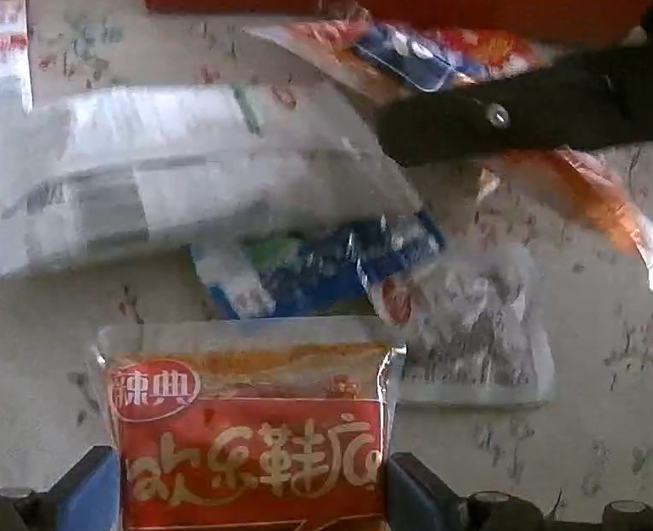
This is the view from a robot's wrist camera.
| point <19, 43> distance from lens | 21.1 cm |
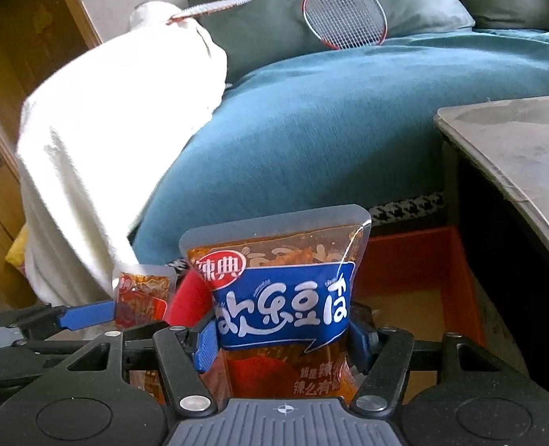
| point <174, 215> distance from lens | 30.8 cm |
